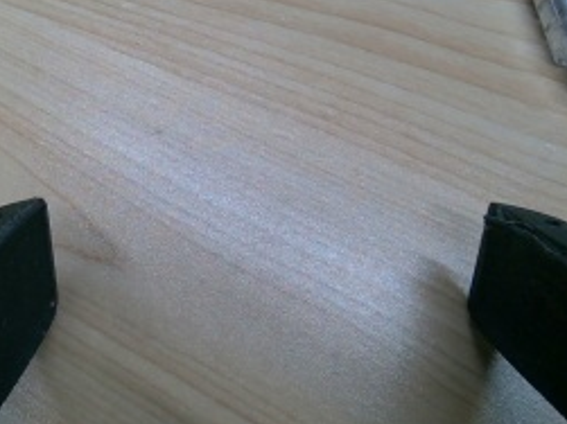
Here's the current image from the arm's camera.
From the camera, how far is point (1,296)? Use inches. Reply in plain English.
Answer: 2.6 inches or so.
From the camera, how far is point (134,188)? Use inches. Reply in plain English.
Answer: 4.3 inches or so.
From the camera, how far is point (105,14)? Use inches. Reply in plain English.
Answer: 5.1 inches or so.
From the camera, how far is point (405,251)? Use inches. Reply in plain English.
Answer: 4.3 inches or so.
